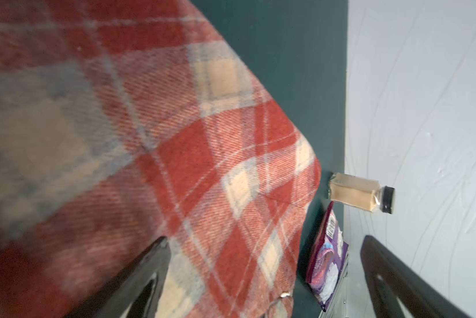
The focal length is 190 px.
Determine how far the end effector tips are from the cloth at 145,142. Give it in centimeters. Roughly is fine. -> about 8 cm
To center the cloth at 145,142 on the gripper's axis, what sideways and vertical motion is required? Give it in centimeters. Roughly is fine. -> left by 6 cm; up by 5 cm
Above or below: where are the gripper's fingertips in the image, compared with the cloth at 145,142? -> below
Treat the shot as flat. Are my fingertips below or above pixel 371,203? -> below
